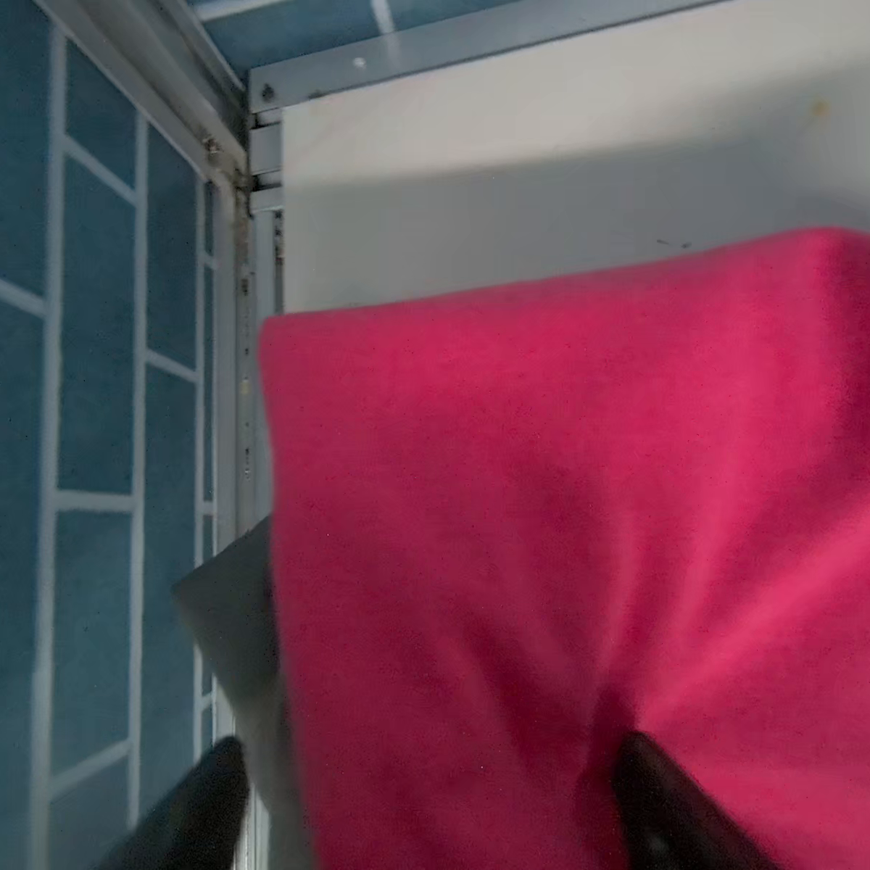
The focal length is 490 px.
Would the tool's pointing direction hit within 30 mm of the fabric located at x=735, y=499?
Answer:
no
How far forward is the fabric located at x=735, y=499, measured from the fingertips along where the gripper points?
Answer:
about 17 mm
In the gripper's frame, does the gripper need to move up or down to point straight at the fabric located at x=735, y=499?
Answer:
up
